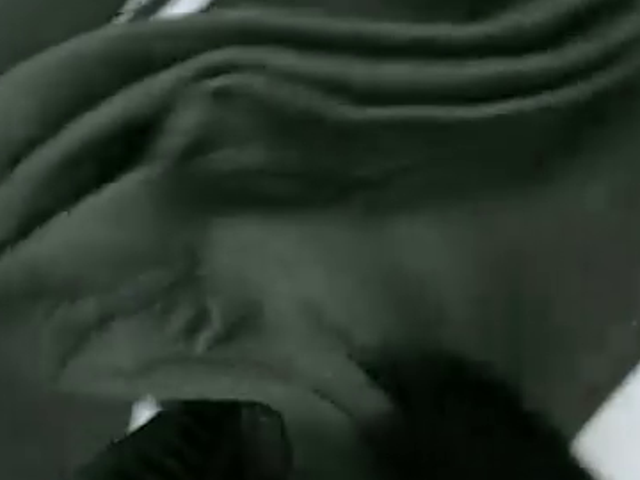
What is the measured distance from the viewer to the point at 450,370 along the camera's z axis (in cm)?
13.7

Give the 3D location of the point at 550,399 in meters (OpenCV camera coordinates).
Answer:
(0.040, 0.028, 0.142)

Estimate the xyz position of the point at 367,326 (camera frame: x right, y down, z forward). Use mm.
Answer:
(8, 14, 133)

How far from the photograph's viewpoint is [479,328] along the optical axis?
0.135m

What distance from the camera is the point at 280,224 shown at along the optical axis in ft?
0.426

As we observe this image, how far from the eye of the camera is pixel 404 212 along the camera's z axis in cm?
12.9

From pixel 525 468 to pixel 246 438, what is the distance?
4.0cm

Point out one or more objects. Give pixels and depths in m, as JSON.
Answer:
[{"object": "black shirt", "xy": [377, 198], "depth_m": 0.129}]

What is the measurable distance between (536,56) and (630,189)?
2.6 centimetres

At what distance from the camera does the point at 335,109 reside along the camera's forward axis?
122 mm

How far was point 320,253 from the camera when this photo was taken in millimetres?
131

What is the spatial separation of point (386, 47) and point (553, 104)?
0.086 feet

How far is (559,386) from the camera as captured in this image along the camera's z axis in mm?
141

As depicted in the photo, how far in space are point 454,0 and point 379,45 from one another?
1.2 centimetres

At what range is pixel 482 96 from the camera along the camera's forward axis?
120mm
